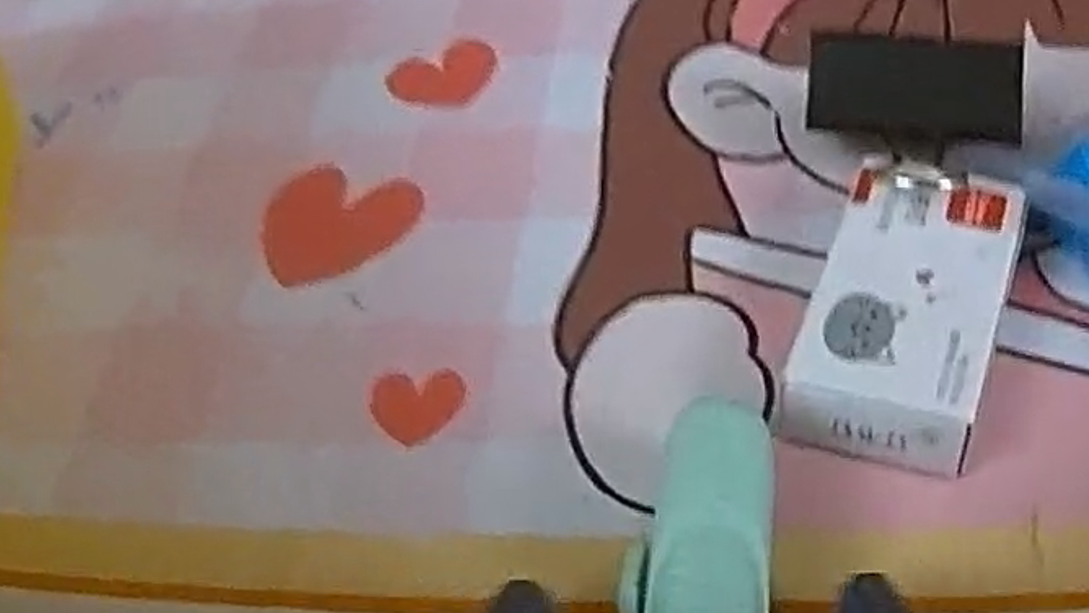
Query: If the camera were level and pointing due north, would the white box at pixel <905, 323> be toward the east or west? Format: JSON
Result: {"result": "east"}
Query: Suppose a robot must pull the white box at pixel <905, 323>, not push it, so it ends up further off-centre in the image. Which side of the white box at pixel <905, 323> should the gripper hold, right or left? Format: JSON
Result: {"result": "right"}
